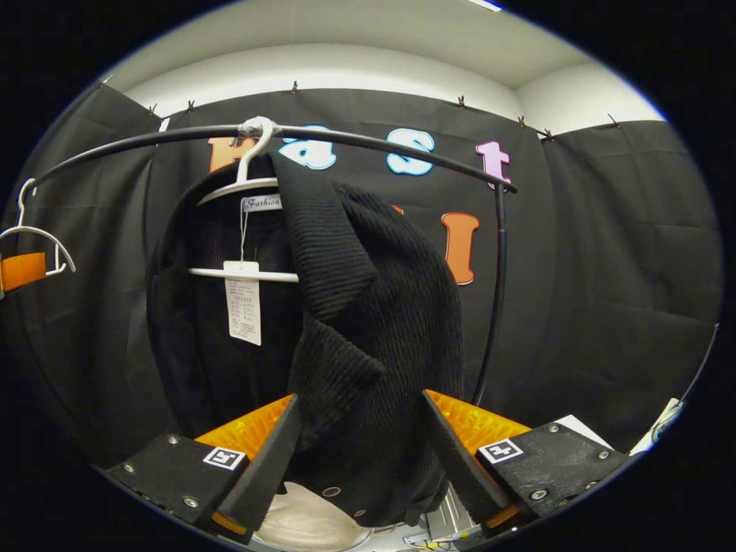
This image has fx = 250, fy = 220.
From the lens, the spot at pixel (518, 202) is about 97.8 centimetres away.
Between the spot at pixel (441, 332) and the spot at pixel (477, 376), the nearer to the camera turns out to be the spot at pixel (441, 332).
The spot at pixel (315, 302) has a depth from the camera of 14.2 centimetres.
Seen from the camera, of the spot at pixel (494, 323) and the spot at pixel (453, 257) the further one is the spot at pixel (453, 257).
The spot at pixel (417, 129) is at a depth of 91.3 centimetres.
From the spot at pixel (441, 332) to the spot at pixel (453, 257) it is 84.7 centimetres.
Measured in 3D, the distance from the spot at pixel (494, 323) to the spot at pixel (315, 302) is 38.2 centimetres.
